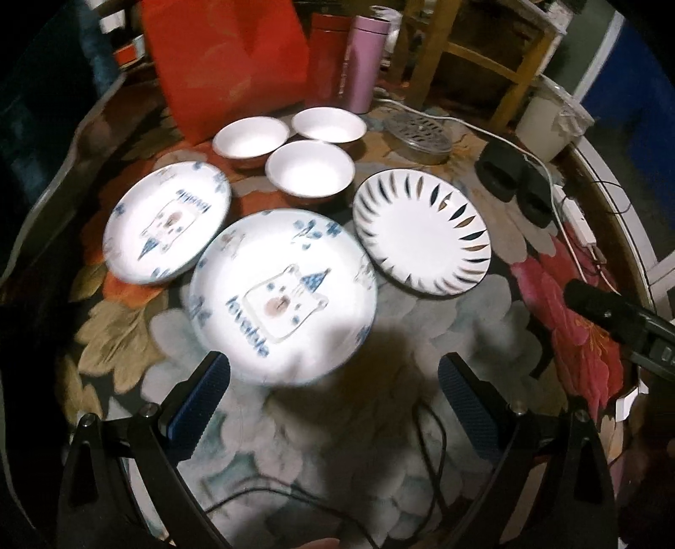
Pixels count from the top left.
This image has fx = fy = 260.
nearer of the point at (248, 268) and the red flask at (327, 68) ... point at (248, 268)
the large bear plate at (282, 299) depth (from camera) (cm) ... 27.0
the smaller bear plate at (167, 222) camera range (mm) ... 287
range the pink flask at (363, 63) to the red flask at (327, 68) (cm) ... 8.6
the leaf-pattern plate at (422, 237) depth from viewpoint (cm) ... 33.8
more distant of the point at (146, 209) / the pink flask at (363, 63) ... pink flask at (363, 63)
